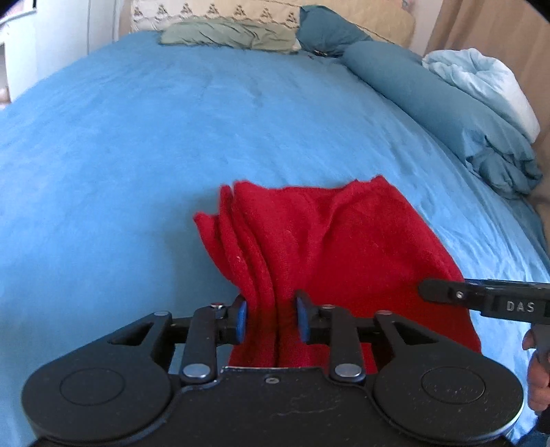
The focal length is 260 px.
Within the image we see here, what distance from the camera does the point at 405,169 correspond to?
0.400 metres

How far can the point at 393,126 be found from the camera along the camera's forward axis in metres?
0.524

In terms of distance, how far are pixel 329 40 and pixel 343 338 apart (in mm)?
1531

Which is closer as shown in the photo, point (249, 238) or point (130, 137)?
point (249, 238)

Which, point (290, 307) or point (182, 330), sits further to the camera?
point (290, 307)

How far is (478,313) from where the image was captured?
22.5 centimetres

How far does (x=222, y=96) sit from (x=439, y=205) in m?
0.448

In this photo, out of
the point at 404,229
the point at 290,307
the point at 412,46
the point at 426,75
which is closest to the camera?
the point at 290,307

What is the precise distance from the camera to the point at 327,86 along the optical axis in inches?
25.50

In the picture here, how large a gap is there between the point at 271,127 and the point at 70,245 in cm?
33.2

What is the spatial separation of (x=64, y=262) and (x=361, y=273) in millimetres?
252

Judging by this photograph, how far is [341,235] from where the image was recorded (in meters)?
0.213

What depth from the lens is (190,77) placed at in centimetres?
51.0

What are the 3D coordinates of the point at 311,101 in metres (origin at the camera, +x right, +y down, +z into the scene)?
(0.087, -0.320, 0.522)

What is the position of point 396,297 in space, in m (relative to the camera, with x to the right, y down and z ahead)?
(0.097, 0.045, 0.183)

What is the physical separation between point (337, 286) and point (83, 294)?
0.199 m

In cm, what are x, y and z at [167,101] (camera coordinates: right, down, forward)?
(-19.6, -25.8, 39.4)

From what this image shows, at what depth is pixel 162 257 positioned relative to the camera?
19.7 centimetres

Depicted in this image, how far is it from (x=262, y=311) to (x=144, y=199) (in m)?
0.171

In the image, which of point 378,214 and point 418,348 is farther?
point 378,214

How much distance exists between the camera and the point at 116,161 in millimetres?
262

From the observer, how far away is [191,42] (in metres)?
0.856

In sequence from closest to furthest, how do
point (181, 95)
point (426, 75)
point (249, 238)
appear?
point (249, 238), point (181, 95), point (426, 75)
